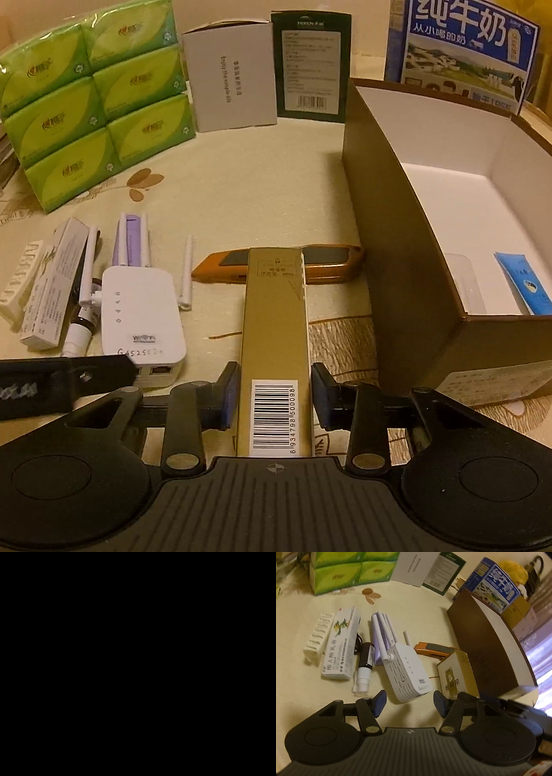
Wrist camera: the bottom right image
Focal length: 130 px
the medicine box @ x=342, y=645 distance from the spot at pixel x=372, y=628 = 3.4 inches.
the white clip strip @ x=316, y=634 camera depth = 6.0 inches.
distance from camera to the spray bottle @ x=365, y=665 = 7.3 inches.
depth to the white WiFi extender @ x=407, y=671 = 6.7 inches.
the spot at pixel x=348, y=698 z-depth = 6.6 inches.
closest to lens, the spot at pixel x=311, y=627 or the medicine box @ x=342, y=645 = The medicine box @ x=342, y=645.
depth reading for the spot at pixel x=448, y=624 = 15.3 inches.
